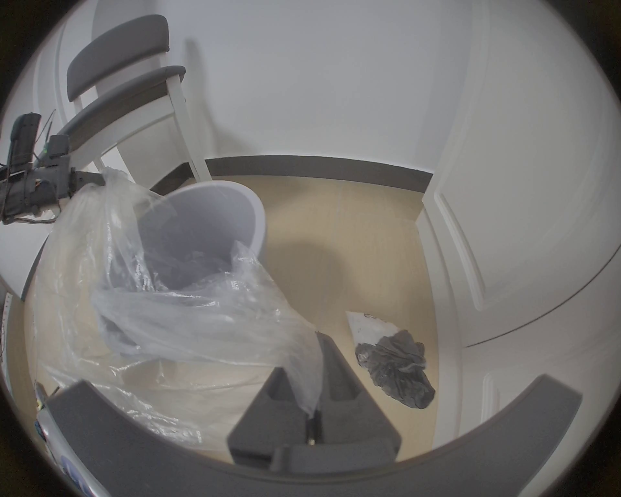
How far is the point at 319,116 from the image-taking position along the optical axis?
474 millimetres

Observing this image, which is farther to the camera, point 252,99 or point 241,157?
point 241,157

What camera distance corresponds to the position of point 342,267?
1.307 feet

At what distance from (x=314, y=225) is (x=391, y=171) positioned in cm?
38.5

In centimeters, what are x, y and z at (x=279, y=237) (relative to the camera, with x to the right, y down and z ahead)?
(-8.6, -3.4, 46.4)

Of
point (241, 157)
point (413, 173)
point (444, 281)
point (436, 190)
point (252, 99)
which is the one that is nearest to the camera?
point (444, 281)

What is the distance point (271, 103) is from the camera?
455 mm

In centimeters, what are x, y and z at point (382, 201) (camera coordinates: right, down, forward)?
(25.8, -17.0, 55.9)

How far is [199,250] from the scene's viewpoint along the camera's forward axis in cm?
26.6

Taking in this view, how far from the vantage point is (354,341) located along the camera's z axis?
0.273m

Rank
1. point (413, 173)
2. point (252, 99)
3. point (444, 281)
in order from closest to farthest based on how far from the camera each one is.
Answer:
point (444, 281) → point (252, 99) → point (413, 173)

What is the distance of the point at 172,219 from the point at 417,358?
0.376 m

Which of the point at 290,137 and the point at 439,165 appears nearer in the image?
the point at 439,165

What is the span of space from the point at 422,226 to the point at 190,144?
62.5 cm

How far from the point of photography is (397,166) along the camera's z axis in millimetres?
546

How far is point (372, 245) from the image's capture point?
0.438m

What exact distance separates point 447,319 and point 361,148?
0.581m

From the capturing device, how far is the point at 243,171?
68.4cm

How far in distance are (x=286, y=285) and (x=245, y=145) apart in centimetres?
59.4

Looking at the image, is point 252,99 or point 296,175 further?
point 296,175

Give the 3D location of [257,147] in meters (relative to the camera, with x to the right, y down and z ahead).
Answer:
(-0.214, -0.411, 0.596)

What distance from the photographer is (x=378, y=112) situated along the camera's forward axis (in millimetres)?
423

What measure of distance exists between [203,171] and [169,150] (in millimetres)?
591
